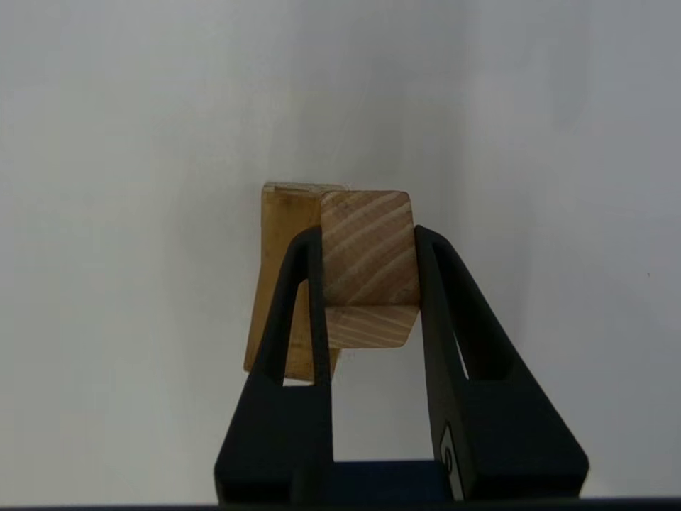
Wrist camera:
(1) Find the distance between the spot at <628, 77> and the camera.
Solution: 17.3 centimetres
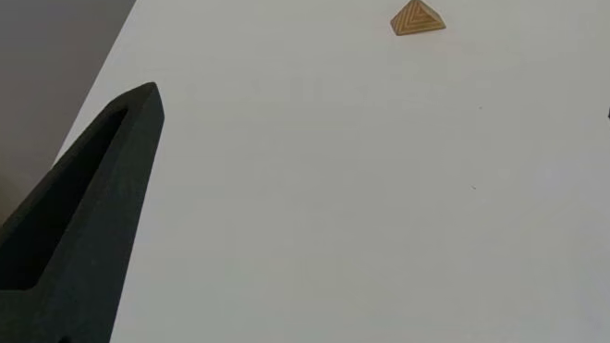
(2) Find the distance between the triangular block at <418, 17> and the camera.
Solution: 53.9 centimetres
